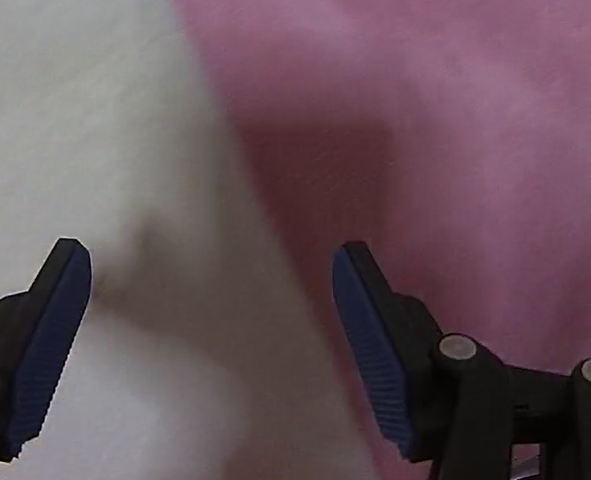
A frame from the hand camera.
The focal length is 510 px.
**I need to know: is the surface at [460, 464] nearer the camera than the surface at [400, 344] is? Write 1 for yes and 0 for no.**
1

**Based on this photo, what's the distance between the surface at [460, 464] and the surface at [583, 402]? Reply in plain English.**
Measured in 3D, the distance from the surface at [460, 464] to the surface at [583, 402] is 27 mm.

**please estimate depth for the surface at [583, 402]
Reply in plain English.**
The estimated depth of the surface at [583, 402] from the camera is 70 mm.

